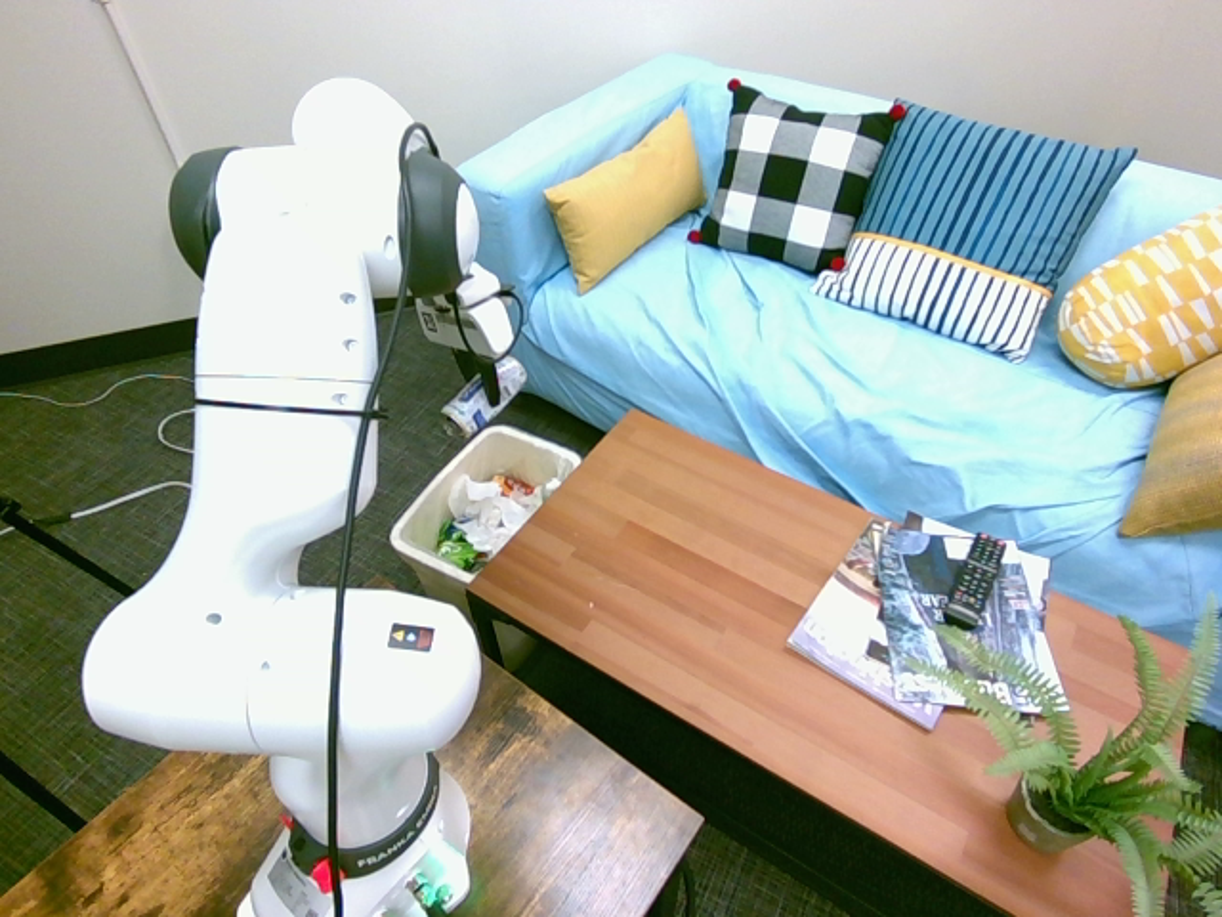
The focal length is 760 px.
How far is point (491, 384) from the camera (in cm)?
114.0
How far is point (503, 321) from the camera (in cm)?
104.1
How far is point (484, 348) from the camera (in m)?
1.06
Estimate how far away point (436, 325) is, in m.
1.13
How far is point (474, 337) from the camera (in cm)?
106.3
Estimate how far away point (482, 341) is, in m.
1.05
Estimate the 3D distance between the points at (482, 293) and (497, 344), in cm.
7.2
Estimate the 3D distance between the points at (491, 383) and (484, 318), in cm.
13.8
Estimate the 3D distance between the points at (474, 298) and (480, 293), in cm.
1.2
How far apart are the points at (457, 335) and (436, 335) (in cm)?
6.7
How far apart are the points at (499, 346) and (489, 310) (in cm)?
5.1
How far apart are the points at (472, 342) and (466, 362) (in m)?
0.08
